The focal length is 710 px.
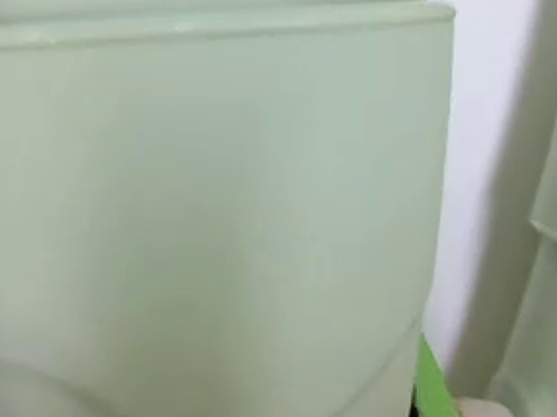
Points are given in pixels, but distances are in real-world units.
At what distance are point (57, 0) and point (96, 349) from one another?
0.038 m

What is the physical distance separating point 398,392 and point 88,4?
0.220 feet

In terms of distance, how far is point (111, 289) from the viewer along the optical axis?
0.237 feet

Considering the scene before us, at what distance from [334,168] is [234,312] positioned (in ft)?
0.061

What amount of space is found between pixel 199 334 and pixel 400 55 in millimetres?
37

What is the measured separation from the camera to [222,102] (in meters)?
0.066

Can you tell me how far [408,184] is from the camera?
8.3cm

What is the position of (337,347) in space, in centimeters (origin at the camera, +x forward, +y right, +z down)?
(8.4, 0.7, 1.7)

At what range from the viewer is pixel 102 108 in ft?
0.209

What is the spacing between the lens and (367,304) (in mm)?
85

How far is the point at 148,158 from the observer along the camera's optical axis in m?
0.066

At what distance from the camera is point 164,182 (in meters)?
0.068

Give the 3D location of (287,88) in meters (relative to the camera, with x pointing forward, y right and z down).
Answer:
(0.067, 0.001, -0.011)

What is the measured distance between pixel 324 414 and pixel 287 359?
0.012 meters

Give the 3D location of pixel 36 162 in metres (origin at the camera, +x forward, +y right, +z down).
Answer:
(0.066, -0.024, -0.004)

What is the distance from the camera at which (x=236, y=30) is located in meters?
0.063

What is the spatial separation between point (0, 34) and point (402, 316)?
0.197 feet

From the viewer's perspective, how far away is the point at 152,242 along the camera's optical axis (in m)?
0.070
